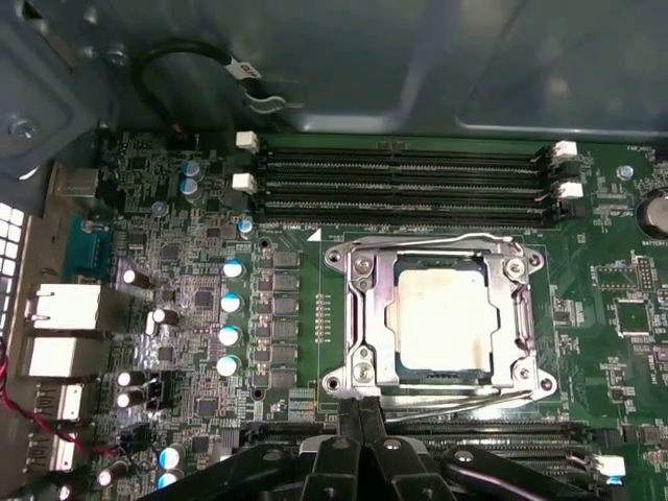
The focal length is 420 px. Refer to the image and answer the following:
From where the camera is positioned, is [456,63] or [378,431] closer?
[378,431]

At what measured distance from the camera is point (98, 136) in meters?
0.201

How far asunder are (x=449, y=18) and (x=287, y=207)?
10.1cm

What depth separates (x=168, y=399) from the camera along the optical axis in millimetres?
174

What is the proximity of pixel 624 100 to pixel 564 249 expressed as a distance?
0.071 metres

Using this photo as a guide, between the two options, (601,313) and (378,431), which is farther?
(601,313)

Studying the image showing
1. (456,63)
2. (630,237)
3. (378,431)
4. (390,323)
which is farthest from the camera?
(630,237)

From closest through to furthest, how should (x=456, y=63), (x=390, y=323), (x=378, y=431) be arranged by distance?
(x=378, y=431)
(x=456, y=63)
(x=390, y=323)

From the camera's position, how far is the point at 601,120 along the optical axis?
19.7 cm

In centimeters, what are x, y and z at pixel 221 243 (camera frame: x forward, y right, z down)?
(19.3, -5.2, -0.6)

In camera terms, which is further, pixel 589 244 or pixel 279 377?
pixel 589 244

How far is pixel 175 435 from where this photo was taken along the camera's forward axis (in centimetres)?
17.4

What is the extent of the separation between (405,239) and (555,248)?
0.074 m

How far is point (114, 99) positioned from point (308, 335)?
12.6 centimetres

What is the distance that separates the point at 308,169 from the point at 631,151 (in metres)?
0.168

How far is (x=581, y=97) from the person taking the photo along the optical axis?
180mm

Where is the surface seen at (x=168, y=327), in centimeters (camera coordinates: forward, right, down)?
(18.4, -7.3, 3.2)

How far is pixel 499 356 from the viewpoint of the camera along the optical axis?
7.05 inches

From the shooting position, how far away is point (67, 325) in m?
0.153

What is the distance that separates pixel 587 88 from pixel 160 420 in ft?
0.754

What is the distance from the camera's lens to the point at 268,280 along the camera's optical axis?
0.621 feet

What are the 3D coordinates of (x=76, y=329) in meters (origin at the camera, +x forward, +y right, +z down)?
(0.155, -0.097, 0.028)

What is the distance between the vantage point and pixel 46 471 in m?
0.158
